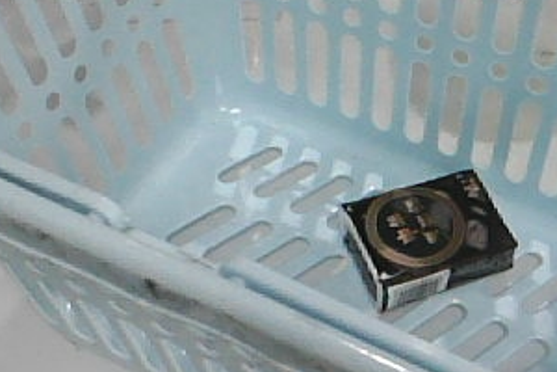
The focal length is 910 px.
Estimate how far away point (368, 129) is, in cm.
48.7
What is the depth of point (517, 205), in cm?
47.6
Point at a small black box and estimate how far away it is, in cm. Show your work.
Location: (427, 242)
Endpoints: (358, 260), (499, 213)
Span in pixels = √((499 - 358)² + (260 - 213)²) = 149 px
Actual span ≈ 7.4 cm
Depth = focal length × actual span / span in pixels = 910 × 7.4 / 149 = 45.2 cm
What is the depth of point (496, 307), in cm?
44.9
